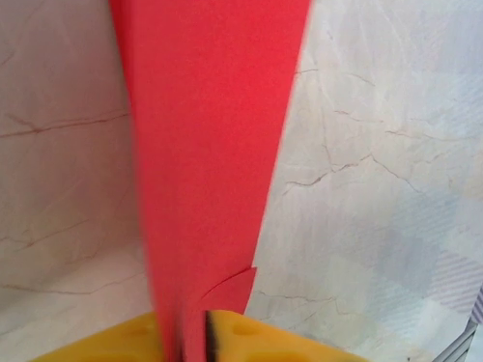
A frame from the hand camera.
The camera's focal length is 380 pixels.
Operator: Along the approach axis only, how far from the fingertips to the paper plane near 208,136 (centimeters)?
Robot: 4 cm
Operator: Distance and direction, both horizontal and vertical, from the gripper's aim to the paper plane near 208,136 (centimeters)?
Robot: right by 1 cm / up by 4 cm
